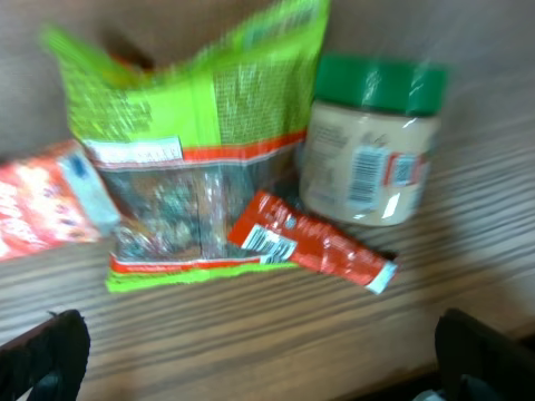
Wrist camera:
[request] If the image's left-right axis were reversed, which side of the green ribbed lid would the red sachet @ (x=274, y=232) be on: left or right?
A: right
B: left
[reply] A
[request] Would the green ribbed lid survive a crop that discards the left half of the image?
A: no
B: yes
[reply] B
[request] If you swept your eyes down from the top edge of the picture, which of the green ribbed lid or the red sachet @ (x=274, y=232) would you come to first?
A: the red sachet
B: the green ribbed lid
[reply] B
